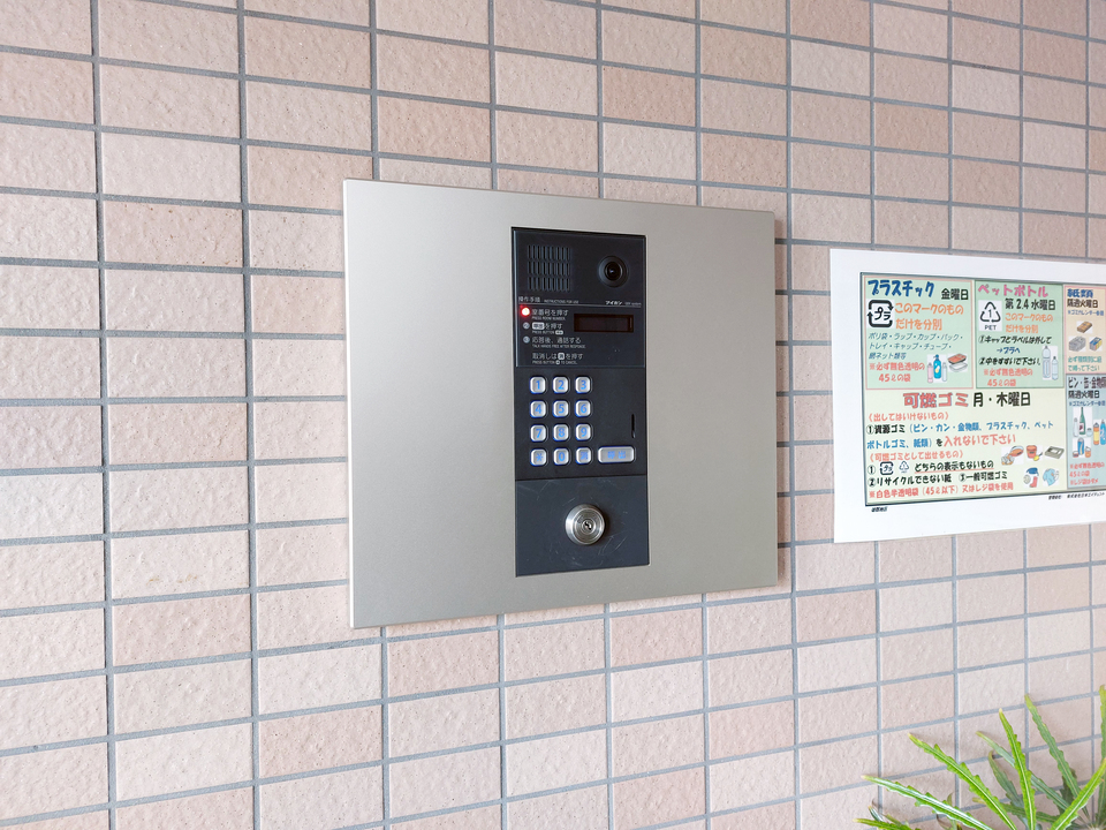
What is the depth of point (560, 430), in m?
0.68
